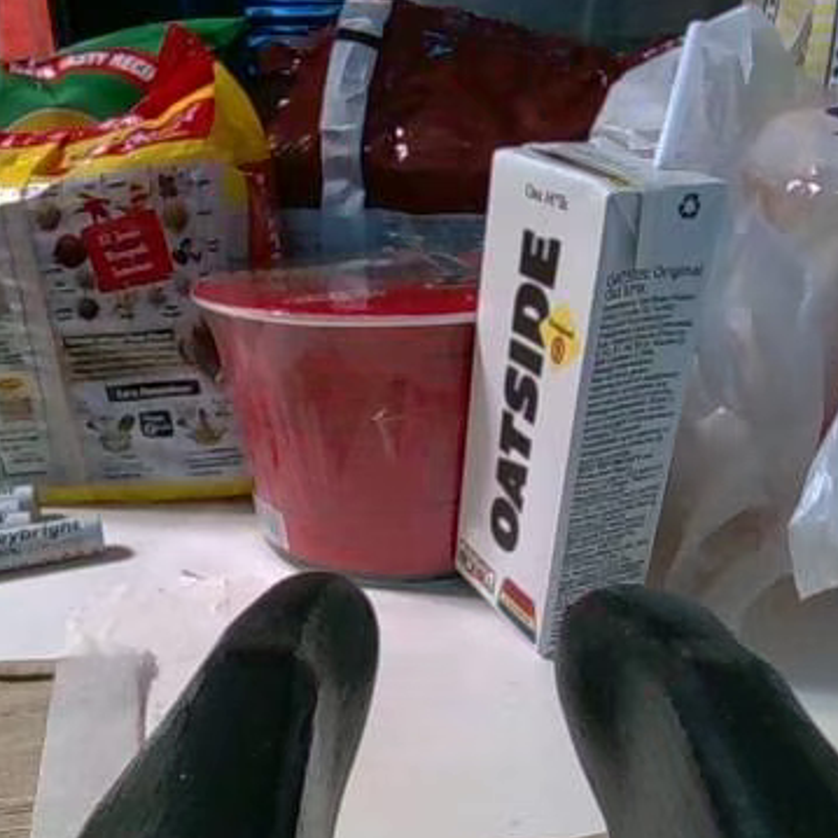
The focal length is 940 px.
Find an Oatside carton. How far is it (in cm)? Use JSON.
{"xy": [598, 239], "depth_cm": 19.9}
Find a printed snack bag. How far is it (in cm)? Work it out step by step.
Position in the image: (26, 262)
Edges: (36, 135), (148, 498)
Span in pixels = sqrt((148 - 36)**2 + (498 - 135)**2) = 380 px
True span ~ 14.5 cm
Depth = focal length * true span / span in pixels = 940 * 14.5 / 380 = 35.9 cm
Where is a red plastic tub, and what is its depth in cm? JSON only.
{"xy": [344, 355], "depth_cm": 26.1}
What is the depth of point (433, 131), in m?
0.36
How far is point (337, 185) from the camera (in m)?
0.38
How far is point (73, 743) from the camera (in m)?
0.23
